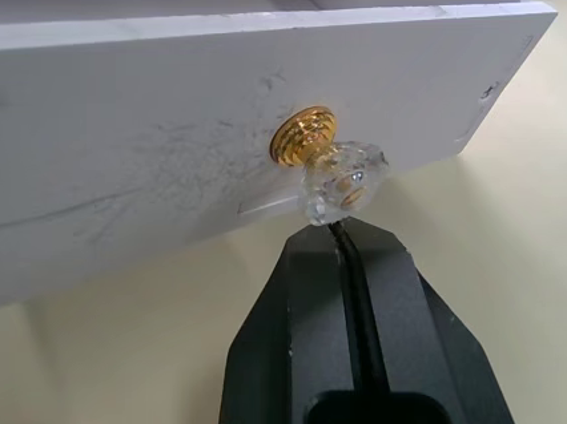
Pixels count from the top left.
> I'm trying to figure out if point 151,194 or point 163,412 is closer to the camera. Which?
Point 151,194.
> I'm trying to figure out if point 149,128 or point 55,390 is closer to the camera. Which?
Point 149,128.
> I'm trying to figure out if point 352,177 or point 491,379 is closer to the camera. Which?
Point 491,379.
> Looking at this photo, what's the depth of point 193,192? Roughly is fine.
9 cm.
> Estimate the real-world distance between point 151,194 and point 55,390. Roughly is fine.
8 cm.
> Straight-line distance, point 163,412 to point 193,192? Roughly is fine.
8 cm.
